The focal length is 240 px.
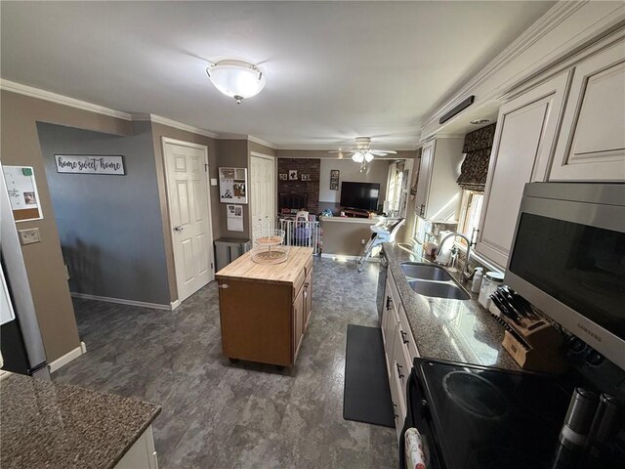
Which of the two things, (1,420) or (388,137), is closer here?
(1,420)

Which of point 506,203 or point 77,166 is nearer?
point 506,203

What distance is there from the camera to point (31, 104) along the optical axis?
1854mm

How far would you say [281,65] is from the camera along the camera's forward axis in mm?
1396

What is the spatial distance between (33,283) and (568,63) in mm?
3477

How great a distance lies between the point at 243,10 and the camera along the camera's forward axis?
929 millimetres

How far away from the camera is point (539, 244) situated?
92 centimetres

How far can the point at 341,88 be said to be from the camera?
1.72 m

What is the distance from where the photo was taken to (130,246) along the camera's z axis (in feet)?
9.91

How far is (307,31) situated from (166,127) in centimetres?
247

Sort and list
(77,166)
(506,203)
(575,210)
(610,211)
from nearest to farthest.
(610,211)
(575,210)
(506,203)
(77,166)

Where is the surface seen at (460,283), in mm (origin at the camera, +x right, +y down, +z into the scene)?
(1197, 399, 1955)

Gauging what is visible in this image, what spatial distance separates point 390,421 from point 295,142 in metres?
4.35

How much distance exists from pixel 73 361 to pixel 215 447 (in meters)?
1.75

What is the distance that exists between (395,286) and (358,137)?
8.74 feet

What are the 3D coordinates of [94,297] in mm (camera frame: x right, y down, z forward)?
(-2977, 859, 3295)

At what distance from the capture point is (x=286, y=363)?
2121 mm

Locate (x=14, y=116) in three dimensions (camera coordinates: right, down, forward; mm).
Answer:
(-2173, -857, 1760)

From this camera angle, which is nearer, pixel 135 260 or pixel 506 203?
pixel 506 203

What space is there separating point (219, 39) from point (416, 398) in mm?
1827

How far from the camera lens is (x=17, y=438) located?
680mm

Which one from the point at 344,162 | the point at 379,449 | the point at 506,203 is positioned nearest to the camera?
the point at 506,203

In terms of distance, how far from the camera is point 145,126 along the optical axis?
2639 mm
